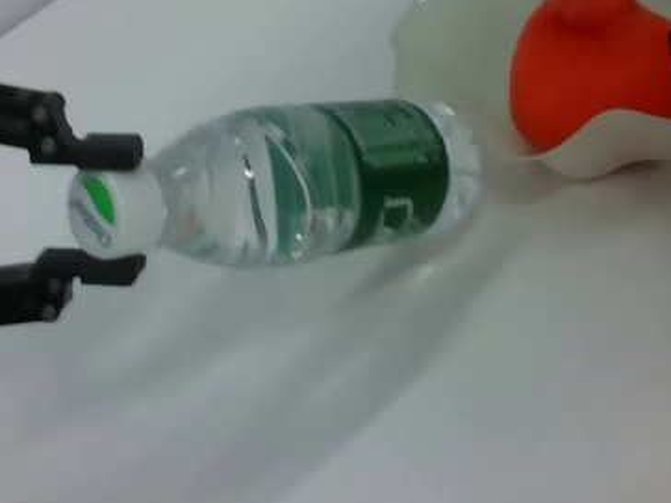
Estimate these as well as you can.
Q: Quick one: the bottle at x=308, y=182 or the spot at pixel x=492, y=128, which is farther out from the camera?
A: spot at pixel x=492, y=128
